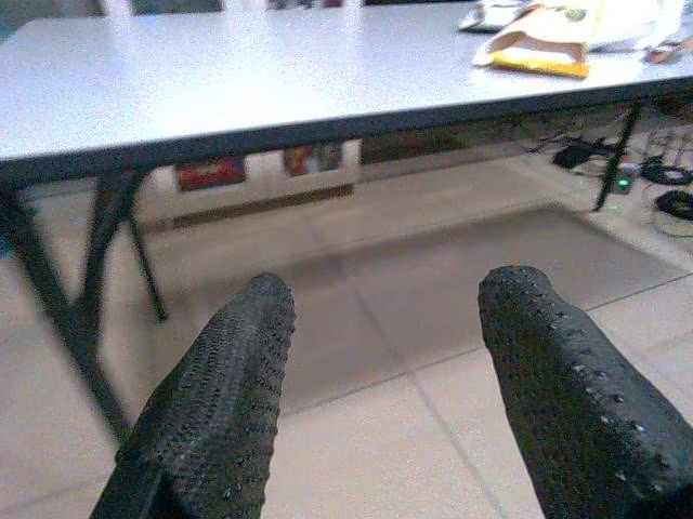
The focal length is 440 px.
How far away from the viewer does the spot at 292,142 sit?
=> 36.6 centimetres
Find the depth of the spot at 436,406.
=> 93.8 centimetres
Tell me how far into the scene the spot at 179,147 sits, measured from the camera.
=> 33.4 centimetres
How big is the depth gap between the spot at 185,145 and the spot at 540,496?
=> 26.2 centimetres
